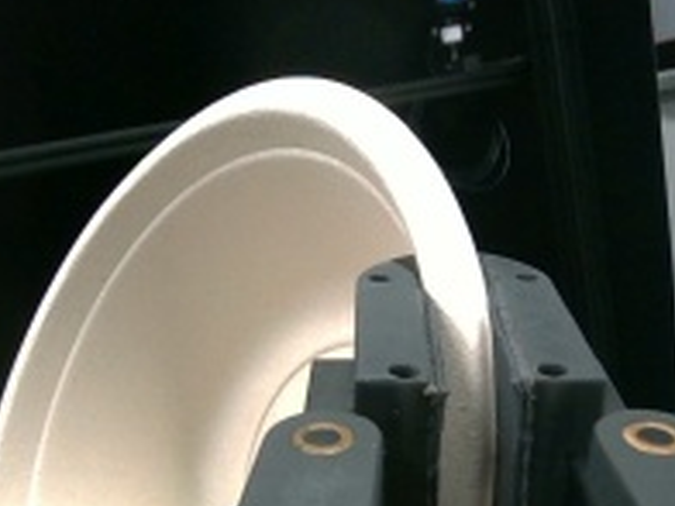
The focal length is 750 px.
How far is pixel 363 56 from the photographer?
1476mm

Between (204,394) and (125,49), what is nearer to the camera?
(204,394)

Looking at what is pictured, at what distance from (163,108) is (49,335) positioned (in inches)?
45.09

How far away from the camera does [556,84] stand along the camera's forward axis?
5.064ft

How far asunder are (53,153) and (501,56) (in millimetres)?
923

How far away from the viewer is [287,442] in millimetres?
69

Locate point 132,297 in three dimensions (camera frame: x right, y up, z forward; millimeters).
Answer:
(-57, -13, 213)

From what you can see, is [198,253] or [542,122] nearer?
[198,253]

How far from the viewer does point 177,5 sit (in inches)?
51.23

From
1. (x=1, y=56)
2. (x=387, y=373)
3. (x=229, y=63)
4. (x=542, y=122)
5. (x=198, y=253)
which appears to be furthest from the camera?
(x=542, y=122)

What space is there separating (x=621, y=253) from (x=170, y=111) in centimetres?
98.0

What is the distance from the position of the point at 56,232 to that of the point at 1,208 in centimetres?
8.9

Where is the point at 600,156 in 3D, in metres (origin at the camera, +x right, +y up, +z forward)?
(0.564, 0.206, 1.570)

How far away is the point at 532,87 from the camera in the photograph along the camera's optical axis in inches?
62.98

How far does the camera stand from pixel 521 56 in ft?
5.233

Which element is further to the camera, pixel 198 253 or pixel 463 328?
pixel 198 253

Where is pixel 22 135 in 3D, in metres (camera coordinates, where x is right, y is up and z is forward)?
(-0.490, 0.182, 1.203)

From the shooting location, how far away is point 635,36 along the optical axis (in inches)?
56.84

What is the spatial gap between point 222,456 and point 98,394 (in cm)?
3.8

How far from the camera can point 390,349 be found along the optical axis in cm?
8.2

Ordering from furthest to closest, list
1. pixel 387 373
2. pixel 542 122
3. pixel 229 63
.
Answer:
pixel 542 122
pixel 229 63
pixel 387 373

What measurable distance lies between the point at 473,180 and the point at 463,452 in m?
1.628

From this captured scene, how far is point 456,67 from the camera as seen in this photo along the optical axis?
155.9 centimetres
